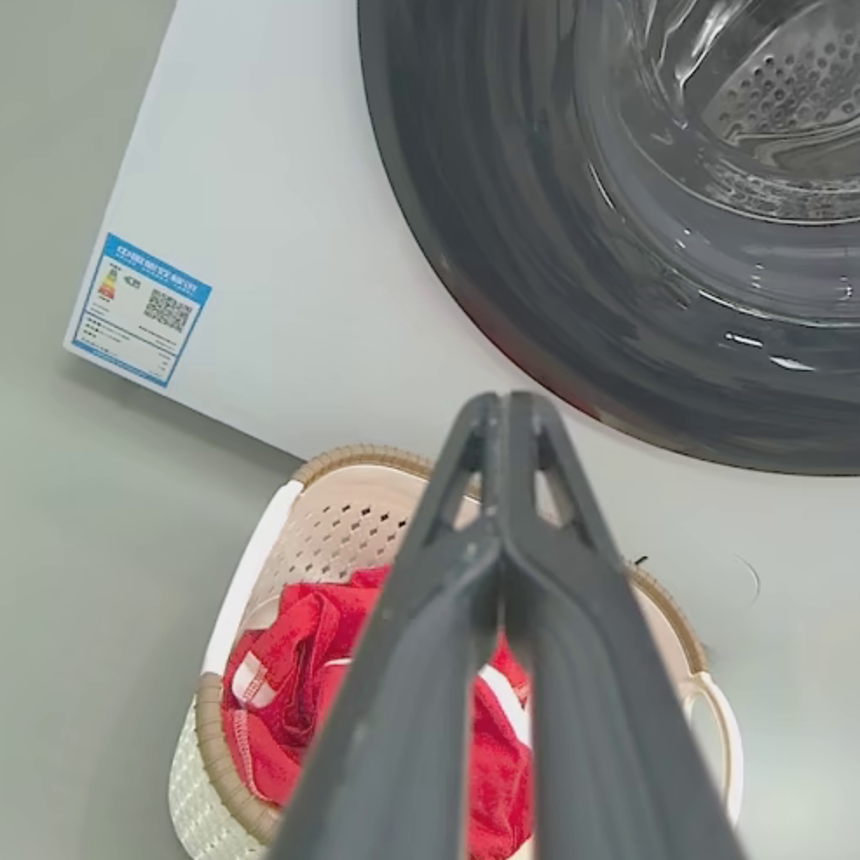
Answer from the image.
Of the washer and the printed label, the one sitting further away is the printed label.
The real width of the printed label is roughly 3 inches.
